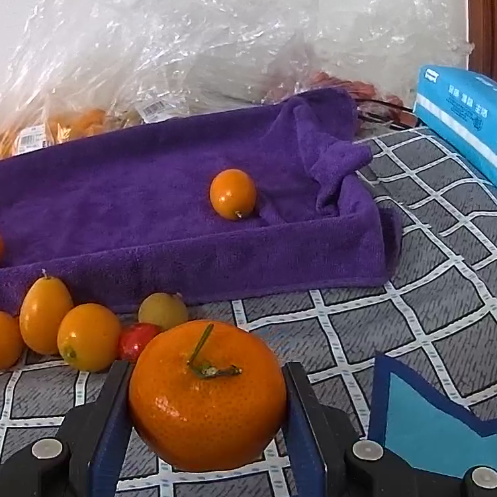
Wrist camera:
(1) Which way should the camera pan to push the purple towel @ (133,209) further from the centre of the view, left or right?
Solution: right
(2) Where should a robot be, right or left of the purple towel @ (133,209), to push it away from the side edge of the picture it's nearest?
Solution: left
